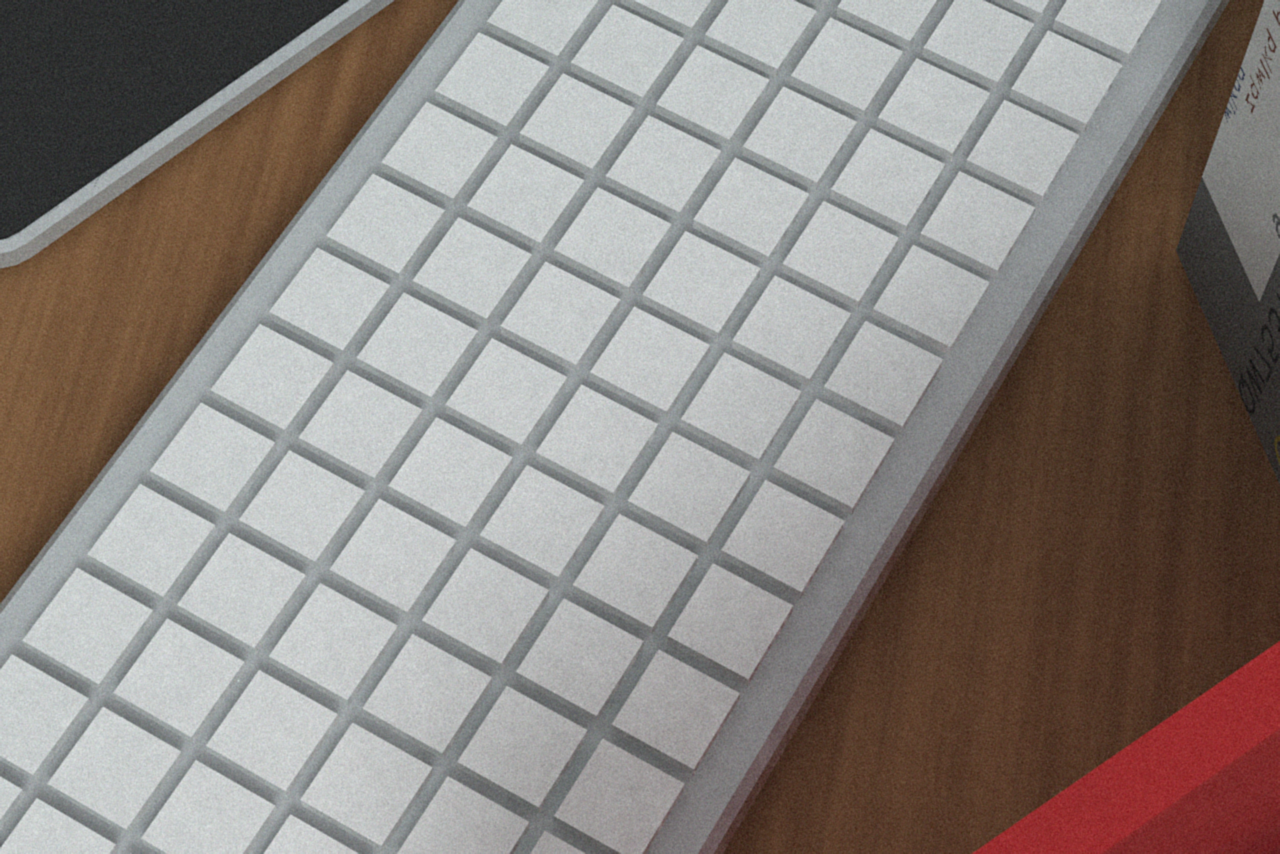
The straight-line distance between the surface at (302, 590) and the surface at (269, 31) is 12.5 cm.
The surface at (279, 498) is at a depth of 48.6 cm.
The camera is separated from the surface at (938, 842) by 47.6 cm.
